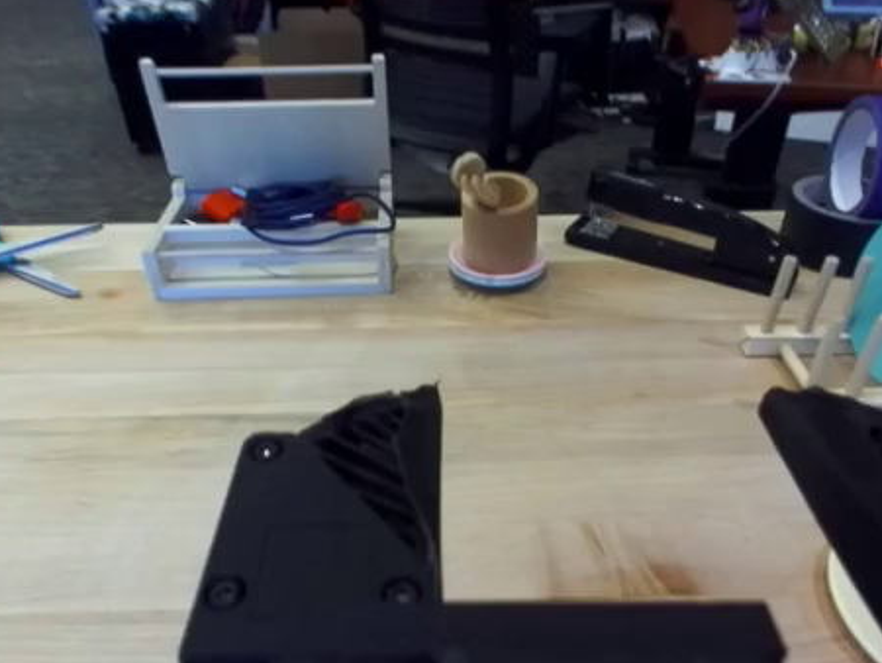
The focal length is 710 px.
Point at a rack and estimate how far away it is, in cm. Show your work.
Position in the image: (247, 144)
Edge pixels: (173, 179), (389, 175)
Apparent span = sqrt((389 - 173)^2 + (179 - 175)^2) = 216 px
Actual span: about 18.6 cm
Distance = focal length * actual span / apparent span = 710 * 18.6 / 216 = 61.1 cm
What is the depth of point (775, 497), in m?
0.386
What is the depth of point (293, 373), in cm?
47.8
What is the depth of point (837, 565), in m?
0.343
